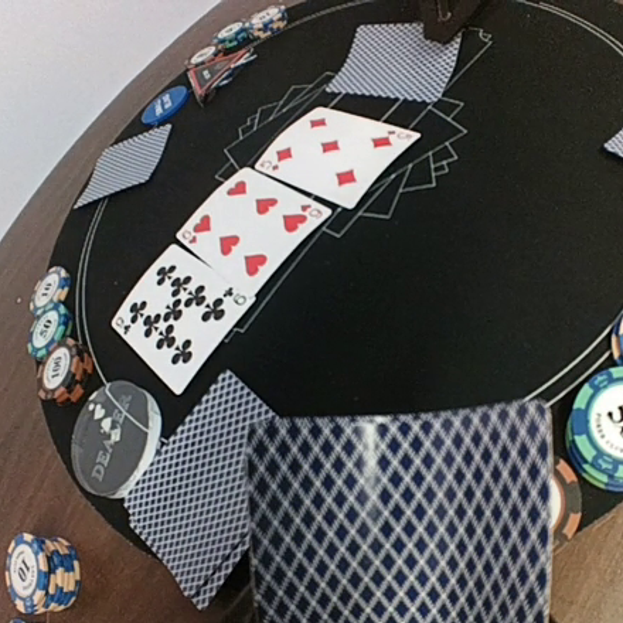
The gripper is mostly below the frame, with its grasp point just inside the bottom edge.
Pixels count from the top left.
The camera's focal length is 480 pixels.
1. How far left/right must the TCP travel to sit in line with the rim chips?
right by 3.1 in
2. What's the distance between the gripper's fingertips and the deck?
1.7 in
3. In the approach direction, what's the distance between the fingertips and the rim chips?
2.5 in
